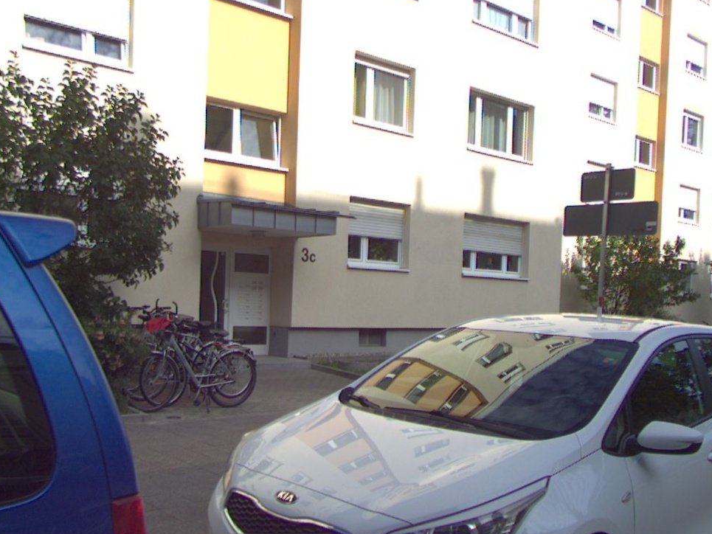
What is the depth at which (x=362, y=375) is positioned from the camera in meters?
4.27

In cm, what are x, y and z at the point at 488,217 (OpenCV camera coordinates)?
(307, -110, 1786)

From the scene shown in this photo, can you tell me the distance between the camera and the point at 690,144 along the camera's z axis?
29.9m

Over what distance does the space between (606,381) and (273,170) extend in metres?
10.8

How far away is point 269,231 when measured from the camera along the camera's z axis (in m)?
13.4

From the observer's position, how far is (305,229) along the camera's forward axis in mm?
12845

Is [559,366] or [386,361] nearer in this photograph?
[386,361]

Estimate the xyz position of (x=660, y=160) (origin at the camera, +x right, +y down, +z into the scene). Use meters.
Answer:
(11.14, -3.71, 28.97)

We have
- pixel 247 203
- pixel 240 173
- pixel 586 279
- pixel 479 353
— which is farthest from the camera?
pixel 586 279

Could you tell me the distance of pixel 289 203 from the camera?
45.4 ft

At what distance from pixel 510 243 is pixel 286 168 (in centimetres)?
684

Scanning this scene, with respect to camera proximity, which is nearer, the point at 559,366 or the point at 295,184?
the point at 559,366

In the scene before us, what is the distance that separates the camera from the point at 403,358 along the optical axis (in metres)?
4.38

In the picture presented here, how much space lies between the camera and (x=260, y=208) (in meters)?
11.8

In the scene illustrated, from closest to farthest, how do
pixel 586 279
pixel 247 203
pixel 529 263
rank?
pixel 247 203, pixel 529 263, pixel 586 279

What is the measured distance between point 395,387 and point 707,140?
30182mm

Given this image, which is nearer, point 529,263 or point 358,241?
point 358,241

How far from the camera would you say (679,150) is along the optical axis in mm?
29350

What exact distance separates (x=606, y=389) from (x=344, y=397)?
1.29 metres

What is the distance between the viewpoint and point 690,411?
13.9 ft

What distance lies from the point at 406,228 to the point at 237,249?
3.99m

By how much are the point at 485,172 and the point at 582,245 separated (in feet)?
23.4

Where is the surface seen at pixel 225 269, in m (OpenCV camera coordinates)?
(-2.42, 0.04, 13.42)
